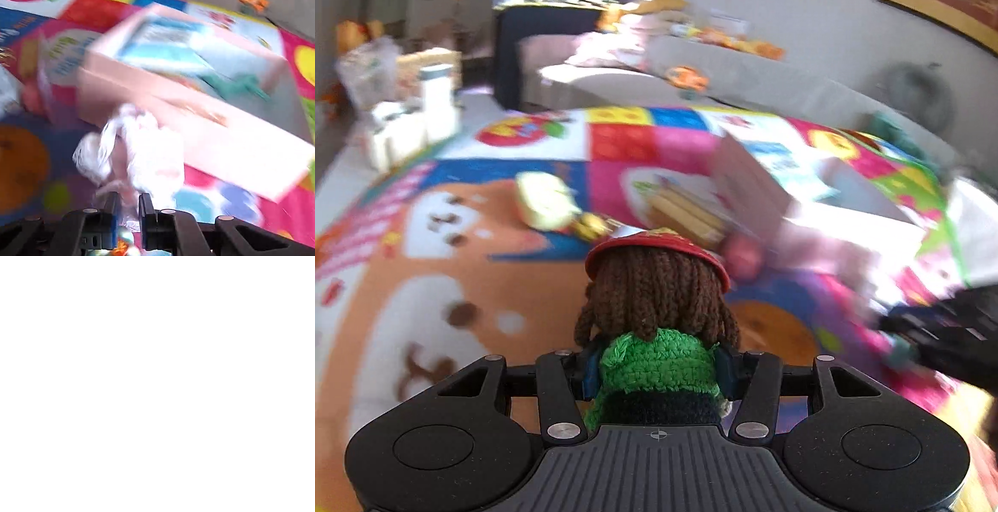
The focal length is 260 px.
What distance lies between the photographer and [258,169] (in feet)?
0.654

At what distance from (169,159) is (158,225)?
0.184 feet

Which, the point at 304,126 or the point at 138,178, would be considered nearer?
the point at 138,178

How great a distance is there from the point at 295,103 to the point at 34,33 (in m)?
0.340

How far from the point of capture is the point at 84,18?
0.390 meters

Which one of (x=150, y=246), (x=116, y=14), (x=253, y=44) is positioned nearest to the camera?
(x=150, y=246)

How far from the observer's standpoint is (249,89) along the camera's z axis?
32.8 centimetres

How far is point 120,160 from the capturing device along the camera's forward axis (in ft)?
0.470

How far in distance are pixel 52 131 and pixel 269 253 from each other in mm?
189

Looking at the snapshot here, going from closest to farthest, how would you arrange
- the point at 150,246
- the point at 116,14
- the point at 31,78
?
the point at 150,246 < the point at 31,78 < the point at 116,14

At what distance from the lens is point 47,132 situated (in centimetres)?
20.4

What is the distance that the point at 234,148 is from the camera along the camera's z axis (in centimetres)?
19.1

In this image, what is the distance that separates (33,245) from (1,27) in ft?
1.175

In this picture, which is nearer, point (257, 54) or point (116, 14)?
point (257, 54)

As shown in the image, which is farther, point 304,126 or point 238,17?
point 238,17

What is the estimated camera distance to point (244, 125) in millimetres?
179

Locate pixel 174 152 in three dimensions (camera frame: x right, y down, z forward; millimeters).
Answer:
(10, 14, 152)

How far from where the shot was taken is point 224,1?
1.218 metres

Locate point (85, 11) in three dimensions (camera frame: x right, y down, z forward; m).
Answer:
(-0.115, -0.195, 0.399)

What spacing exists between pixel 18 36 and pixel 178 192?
0.950 feet

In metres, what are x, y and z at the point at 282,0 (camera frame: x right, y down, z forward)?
(0.691, -0.680, 1.196)

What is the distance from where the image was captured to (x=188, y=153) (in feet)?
0.684
